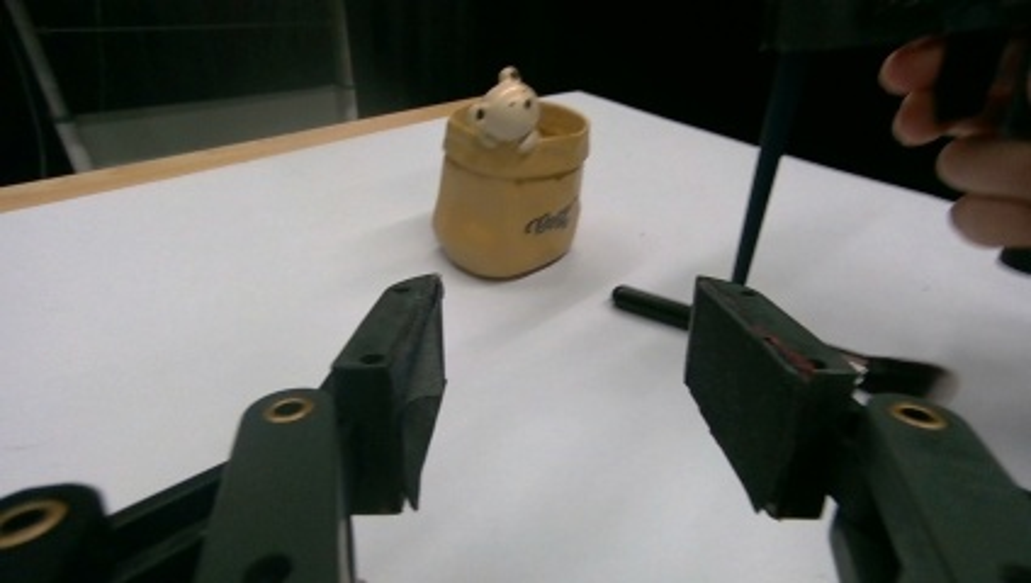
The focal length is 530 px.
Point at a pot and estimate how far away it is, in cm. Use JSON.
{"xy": [511, 200], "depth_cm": 26.2}
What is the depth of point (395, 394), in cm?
7.2
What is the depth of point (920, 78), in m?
0.18
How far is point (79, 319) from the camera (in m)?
0.24
